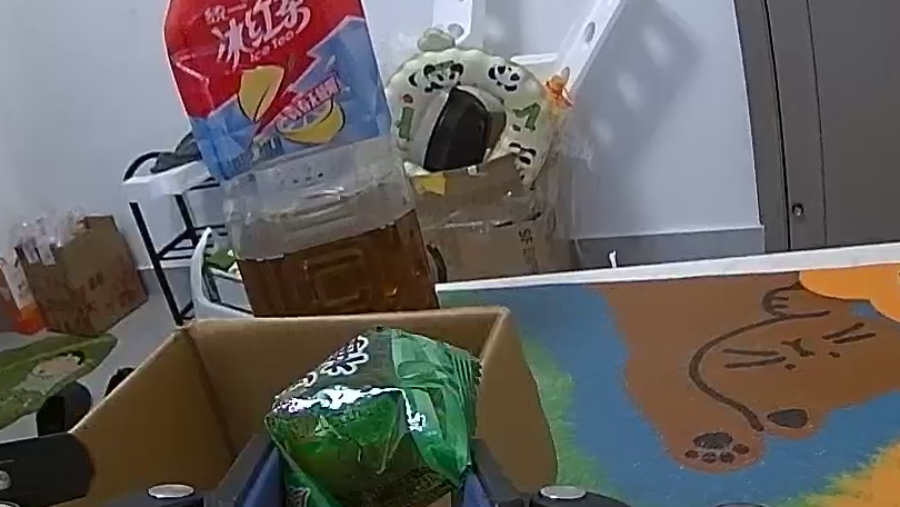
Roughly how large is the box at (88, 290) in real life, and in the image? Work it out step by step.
Physical size ~ 30.6 cm
Edge pixels: (67, 240), (106, 329)
Size in pixels = sqrt((106 - 67)**2 + (329 - 240)**2) = 97 px
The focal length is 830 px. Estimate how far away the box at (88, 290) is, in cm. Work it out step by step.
Depth = focal length * physical size / size in pixels = 830 * 30.6 / 97 = 261.8 cm
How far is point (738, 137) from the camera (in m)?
1.77
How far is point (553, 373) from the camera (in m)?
0.43
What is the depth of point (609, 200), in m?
1.97
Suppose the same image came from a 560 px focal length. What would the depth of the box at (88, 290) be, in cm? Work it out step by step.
Depth = focal length * physical size / size in pixels = 560 * 30.6 / 97 = 176.7 cm
